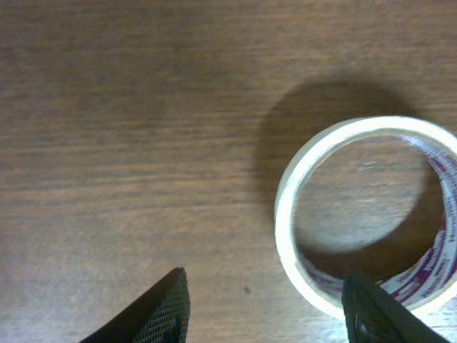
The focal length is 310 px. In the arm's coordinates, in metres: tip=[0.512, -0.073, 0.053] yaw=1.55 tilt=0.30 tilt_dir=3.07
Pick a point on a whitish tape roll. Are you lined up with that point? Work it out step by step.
Whitish tape roll: pixel (424, 287)
Where the gripper would land: (266, 225)
Error right in the picture ~ 0.074 m
Error up in the picture ~ -0.025 m
Picture right, in the arm's axes = (cos(yaw), sin(yaw)) = (cos(1.55), sin(1.55)) = (0.021, 1.000)
Picture up, in the arm's axes = (-sin(yaw), cos(yaw)) = (-1.000, 0.021)
Move = error right * picture right + error up * picture up = 0.074 * (0.021, 1.000) + (-0.025) * (-1.000, 0.021) = (0.027, 0.073) m
New position = tip + move = (0.512, -0.073) + (0.027, 0.073) = (0.539, 0.000) m
Length of the move = sqrt(0.027**2 + 0.073**2) = 0.078 m
Lined up (within 0.02 m)? 0.078 >= 0.02, so no
